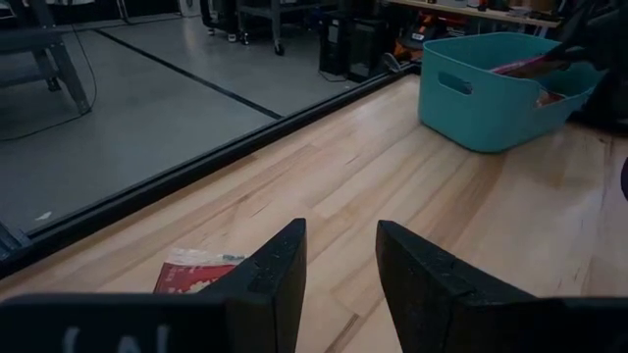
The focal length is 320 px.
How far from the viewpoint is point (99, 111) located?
2.224 metres

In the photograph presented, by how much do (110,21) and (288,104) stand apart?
11.072 feet

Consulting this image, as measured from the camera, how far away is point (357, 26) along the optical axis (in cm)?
274.6

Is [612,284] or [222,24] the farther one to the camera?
[222,24]

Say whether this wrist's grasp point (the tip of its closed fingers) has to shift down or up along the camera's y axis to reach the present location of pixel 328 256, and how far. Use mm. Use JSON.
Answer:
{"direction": "down", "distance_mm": 53}

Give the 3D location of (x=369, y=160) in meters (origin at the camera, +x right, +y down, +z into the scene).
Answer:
(0.073, -0.026, 0.437)

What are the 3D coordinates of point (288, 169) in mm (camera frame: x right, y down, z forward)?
(-35, -13, 407)

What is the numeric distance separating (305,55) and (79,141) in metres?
2.437

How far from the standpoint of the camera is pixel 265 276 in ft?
0.217

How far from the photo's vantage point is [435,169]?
428mm

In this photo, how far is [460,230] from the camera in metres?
0.337

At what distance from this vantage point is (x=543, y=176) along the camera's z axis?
42.8 cm

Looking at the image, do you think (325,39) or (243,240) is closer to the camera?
(243,240)

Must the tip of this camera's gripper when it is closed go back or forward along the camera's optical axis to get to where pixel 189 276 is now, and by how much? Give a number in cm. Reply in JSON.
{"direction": "forward", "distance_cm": 15.4}

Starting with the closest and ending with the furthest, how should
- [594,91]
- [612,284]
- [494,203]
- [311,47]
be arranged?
1. [612,284]
2. [494,203]
3. [594,91]
4. [311,47]

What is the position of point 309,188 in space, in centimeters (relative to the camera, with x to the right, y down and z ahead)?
(-0.8, 1.1, 37.8)

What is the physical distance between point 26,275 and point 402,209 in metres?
0.354

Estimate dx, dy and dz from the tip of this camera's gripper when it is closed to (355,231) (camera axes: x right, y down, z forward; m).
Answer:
(0.030, 0.035, 0.217)

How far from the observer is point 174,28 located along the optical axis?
13.964ft

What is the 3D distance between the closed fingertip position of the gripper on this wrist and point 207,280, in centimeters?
18.9

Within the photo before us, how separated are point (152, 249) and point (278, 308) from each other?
0.272 meters

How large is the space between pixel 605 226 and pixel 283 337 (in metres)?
0.440

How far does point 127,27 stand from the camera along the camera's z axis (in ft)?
13.537

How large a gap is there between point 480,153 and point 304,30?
4467 mm

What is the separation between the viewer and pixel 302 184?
0.385 meters

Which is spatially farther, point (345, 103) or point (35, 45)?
point (35, 45)

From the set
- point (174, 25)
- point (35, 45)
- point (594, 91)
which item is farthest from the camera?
point (174, 25)
